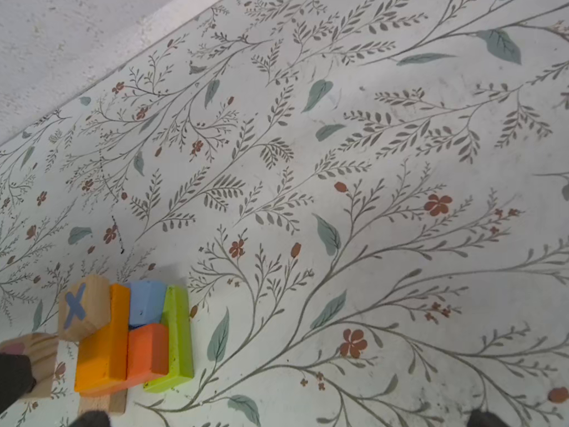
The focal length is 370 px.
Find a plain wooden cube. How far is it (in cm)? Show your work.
Position in the image: (85, 301)
Endpoints: (59, 308), (109, 308)
Apparent size = 109 - 59 = 50 px
Real size ~ 3.3 cm
Depth = focal length * real size / apparent size = 370 * 3.3 / 50 = 24.4 cm
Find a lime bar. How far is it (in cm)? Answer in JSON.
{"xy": [177, 317], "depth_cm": 25.3}
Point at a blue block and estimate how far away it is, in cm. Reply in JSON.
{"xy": [147, 291], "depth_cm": 25.0}
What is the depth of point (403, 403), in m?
0.19
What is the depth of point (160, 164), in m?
0.35
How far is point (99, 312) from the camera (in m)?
0.23
